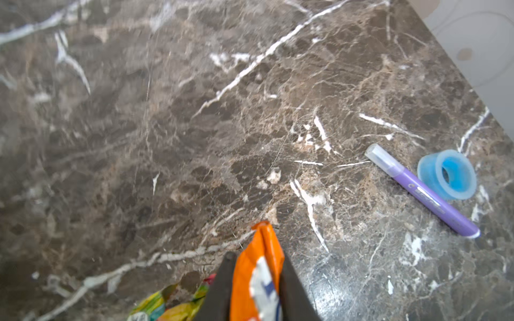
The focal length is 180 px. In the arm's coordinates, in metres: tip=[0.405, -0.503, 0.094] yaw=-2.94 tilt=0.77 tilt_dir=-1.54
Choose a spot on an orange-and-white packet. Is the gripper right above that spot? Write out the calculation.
Orange-and-white packet: at (264, 244)
Spot straight below the gripper: (255, 261)
Gap right in the image ≈ 0.002 m
Gap up in the image ≈ 0.010 m
Image right, in the arm's axes = (cos(yaw), sin(yaw)) = (cos(-2.94), sin(-2.94)) = (-0.980, -0.200)
Image up, in the arm's axes = (-sin(yaw), cos(yaw)) = (0.200, -0.980)
Move = gap right × image right + gap up × image up = 0.002 × (-0.980, -0.200) + 0.010 × (0.200, -0.980) = (0.000, -0.010) m
Target = tip + move = (0.405, -0.503) + (0.000, -0.010) = (0.405, -0.513) m
Distance to move = √(0.000² + (-0.010)²) = 0.010 m
Lined up (within 0.02 m)? 0.010 < 0.02, so yes
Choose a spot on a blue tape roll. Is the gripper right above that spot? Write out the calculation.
Blue tape roll: at (428, 175)
Spot straight below the gripper: (255, 261)
Gap right in the image ≈ 0.196 m
Gap up in the image ≈ 0.061 m
Image right, in the arm's axes = (cos(yaw), sin(yaw)) = (cos(-2.94), sin(-2.94)) = (-0.980, -0.200)
Image up, in the arm's axes = (-sin(yaw), cos(yaw)) = (0.200, -0.980)
Move = gap right × image right + gap up × image up = 0.196 × (-0.980, -0.200) + 0.061 × (0.200, -0.980) = (-0.180, -0.099) m
Target = tip + move = (0.405, -0.503) + (-0.180, -0.099) = (0.225, -0.602) m
Distance to move = √((-0.180)² + (-0.099)²) = 0.205 m
Lined up (within 0.02 m)? 0.205 ≥ 0.02, so no
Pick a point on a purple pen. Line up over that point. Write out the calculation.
Purple pen: at (425, 191)
Spot straight below the gripper: (255, 261)
Gap right in the image ≈ 0.185 m
Gap up in the image ≈ 0.044 m
Image right, in the arm's axes = (cos(yaw), sin(yaw)) = (cos(-2.94), sin(-2.94)) = (-0.980, -0.200)
Image up, in the arm's axes = (-sin(yaw), cos(yaw)) = (0.200, -0.980)
Move = gap right × image right + gap up × image up = 0.185 × (-0.980, -0.200) + 0.044 × (0.200, -0.980) = (-0.172, -0.080) m
Target = tip + move = (0.405, -0.503) + (-0.172, -0.080) = (0.233, -0.583) m
Distance to move = √((-0.172)² + (-0.080)²) = 0.190 m
Already lined up (within 0.02 m)? 0.190 ≥ 0.02, so no
